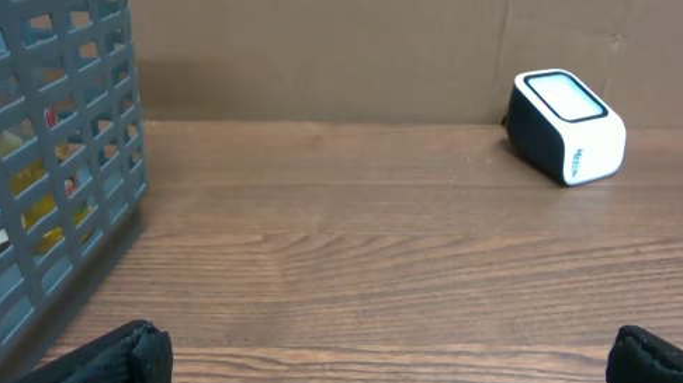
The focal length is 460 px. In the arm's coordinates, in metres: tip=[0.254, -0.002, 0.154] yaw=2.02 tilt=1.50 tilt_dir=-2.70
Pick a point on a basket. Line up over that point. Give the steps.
Basket: at (37, 149)
Where the gripper would land: below the picture
Gap right in the picture ≈ -0.182 m
Gap up in the picture ≈ 0.154 m
Picture right, in the arm's axes = (cos(yaw), sin(yaw)) = (cos(2.02), sin(2.02)) = (-0.434, 0.901)
Picture up, in the arm's axes = (-sin(yaw), cos(yaw)) = (-0.901, -0.434)
Move = gap right × picture right + gap up × picture up = -0.182 × (-0.434, 0.901) + 0.154 × (-0.901, -0.434) = (-0.060, -0.231) m
Goal = tip + move = (0.254, -0.002) + (-0.060, -0.231) = (0.194, -0.233) m
Length of the move = √((-0.060)² + (-0.231)²) = 0.239 m
Lined up to begin with (within 0.02 m)? 0.239 ≥ 0.02, so no
